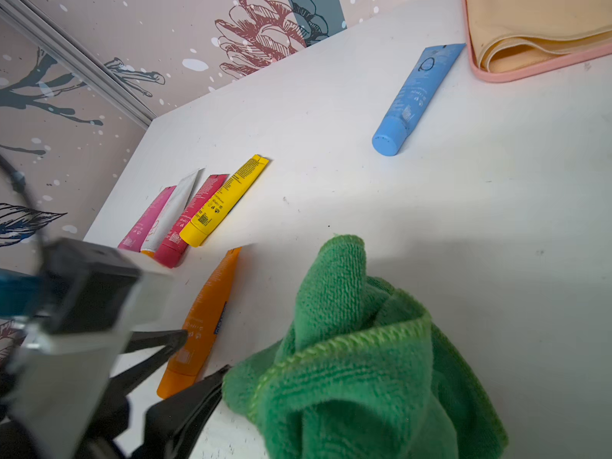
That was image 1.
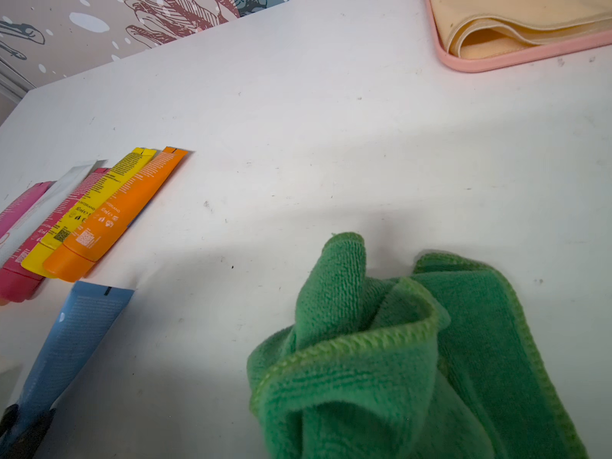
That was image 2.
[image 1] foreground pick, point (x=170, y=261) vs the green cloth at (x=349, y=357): The green cloth at (x=349, y=357)
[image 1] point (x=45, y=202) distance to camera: 61.3 cm
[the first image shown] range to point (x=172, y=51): 54.4 cm
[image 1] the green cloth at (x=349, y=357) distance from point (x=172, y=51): 67.3 cm
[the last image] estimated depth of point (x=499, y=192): 13.6 cm
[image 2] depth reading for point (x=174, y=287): 19.7 cm
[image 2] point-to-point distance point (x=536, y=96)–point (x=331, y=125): 13.2 cm
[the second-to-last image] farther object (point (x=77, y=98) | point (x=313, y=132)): Point (x=77, y=98)
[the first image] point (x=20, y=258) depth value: 58.2 cm
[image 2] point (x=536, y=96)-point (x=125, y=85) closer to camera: Point (x=536, y=96)
